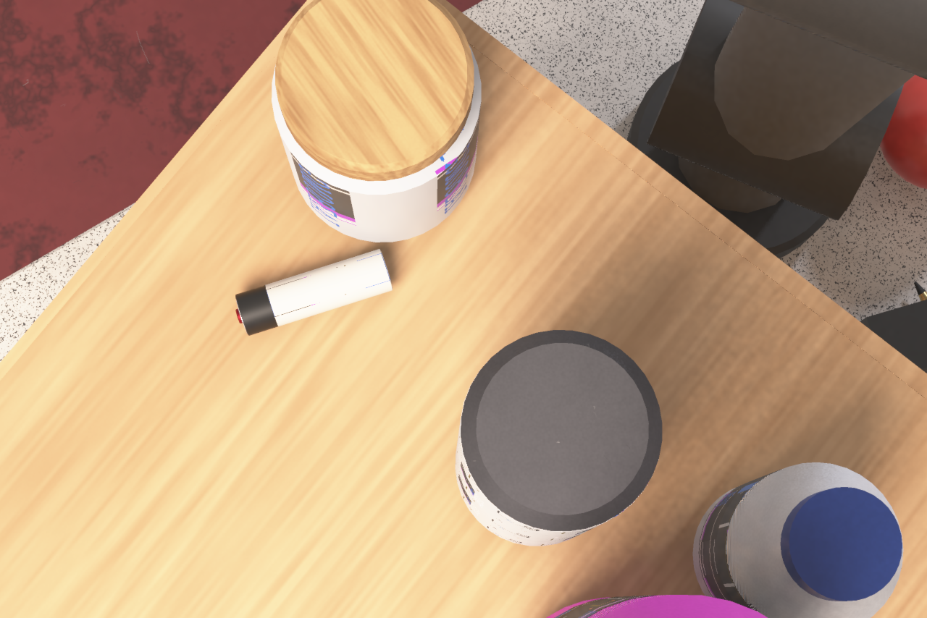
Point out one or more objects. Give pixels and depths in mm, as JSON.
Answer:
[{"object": "bottle", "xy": [801, 545], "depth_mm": 510}, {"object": "jar", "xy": [378, 113], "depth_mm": 548}]

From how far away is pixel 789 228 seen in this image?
1077mm

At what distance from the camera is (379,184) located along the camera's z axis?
563mm

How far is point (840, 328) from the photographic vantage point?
64.3cm

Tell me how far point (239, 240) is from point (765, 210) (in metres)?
0.50

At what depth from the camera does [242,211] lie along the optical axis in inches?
25.46

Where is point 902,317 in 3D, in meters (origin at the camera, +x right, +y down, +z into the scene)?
(0.242, 0.005, 1.069)

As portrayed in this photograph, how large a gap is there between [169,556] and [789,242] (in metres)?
0.54

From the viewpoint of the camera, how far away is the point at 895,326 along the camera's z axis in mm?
1068

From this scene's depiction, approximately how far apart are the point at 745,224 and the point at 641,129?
0.08 metres

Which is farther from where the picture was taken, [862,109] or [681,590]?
[862,109]

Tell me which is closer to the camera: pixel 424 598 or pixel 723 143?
pixel 424 598

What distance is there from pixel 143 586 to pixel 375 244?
135mm

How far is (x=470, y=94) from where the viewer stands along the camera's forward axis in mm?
551

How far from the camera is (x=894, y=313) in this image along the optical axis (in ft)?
3.51

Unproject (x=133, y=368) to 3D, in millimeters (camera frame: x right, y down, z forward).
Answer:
(-109, 20, 638)

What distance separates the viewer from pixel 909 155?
1.07m

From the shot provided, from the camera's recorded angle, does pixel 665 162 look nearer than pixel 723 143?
No
